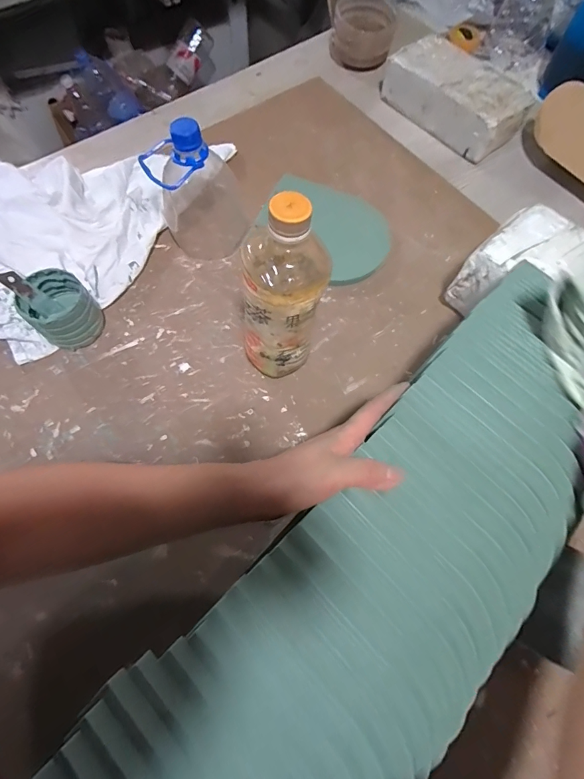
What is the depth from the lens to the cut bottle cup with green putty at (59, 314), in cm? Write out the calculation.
Edges: (27, 276), (93, 342)
Actual size across the line of sight ≈ 10.0 cm
Apparent size = sqrt((93 - 27)^2 + (342 - 276)^2) = 93 px
Focal length ≈ 380 px
Depth = focal length * actual size / apparent size = 380 * 10.0 / 93 = 40.9 cm
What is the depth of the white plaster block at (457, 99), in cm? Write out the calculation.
Edges: (393, 54), (511, 137)
Actual size across the line of sight ≈ 21.7 cm
Apparent size = sqrt((511 - 393)^2 + (137 - 54)^2) = 144 px
Depth = focal length * actual size / apparent size = 380 * 21.7 / 144 = 57.3 cm
